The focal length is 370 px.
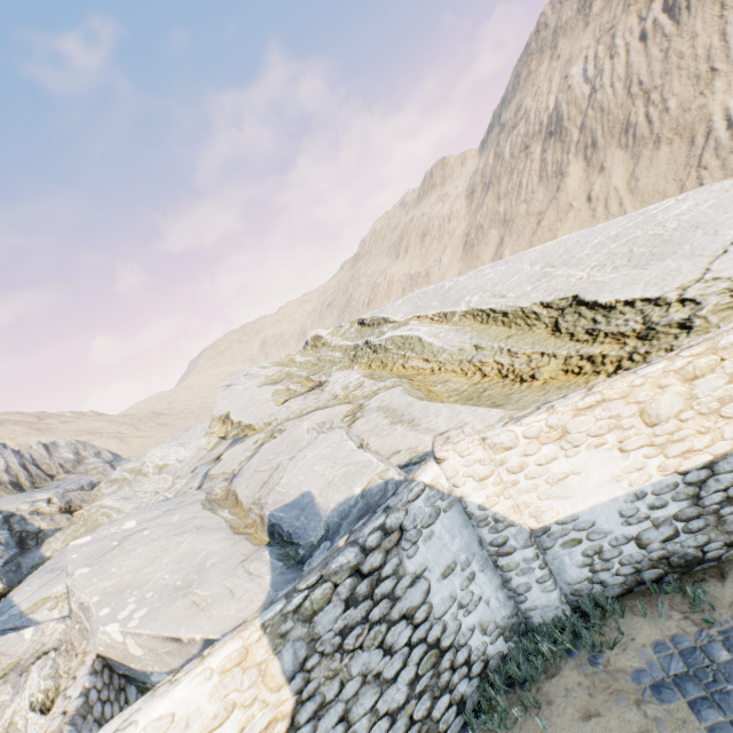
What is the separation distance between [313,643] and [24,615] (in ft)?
31.6

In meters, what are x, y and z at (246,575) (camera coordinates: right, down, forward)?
(-1.88, 3.29, 5.77)

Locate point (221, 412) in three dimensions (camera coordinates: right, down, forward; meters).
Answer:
(-5.97, 1.91, 15.09)

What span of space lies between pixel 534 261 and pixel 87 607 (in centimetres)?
1280

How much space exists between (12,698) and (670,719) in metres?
9.12

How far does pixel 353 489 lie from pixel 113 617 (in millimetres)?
4071

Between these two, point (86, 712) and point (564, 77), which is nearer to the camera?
point (86, 712)

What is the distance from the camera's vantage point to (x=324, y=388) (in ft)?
39.0

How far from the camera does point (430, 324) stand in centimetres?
1130

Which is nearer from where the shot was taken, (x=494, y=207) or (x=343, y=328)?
(x=343, y=328)

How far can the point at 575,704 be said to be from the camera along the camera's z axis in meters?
4.50

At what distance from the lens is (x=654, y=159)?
32.2 meters

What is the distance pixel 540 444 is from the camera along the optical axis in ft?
17.1

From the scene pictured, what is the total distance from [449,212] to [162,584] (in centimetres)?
8019

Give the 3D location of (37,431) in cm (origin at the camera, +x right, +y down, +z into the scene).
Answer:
(-5082, 999, 5656)

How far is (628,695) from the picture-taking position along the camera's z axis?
4320 mm

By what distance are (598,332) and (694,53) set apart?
142 ft

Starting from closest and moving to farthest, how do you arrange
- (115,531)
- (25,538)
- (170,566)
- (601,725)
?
(601,725)
(170,566)
(115,531)
(25,538)

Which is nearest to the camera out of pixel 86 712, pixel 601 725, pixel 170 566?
pixel 601 725

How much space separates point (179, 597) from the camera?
224 inches

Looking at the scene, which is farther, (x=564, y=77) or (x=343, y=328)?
(x=564, y=77)

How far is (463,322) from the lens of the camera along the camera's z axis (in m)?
10.8

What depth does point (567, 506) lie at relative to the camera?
5.31 meters
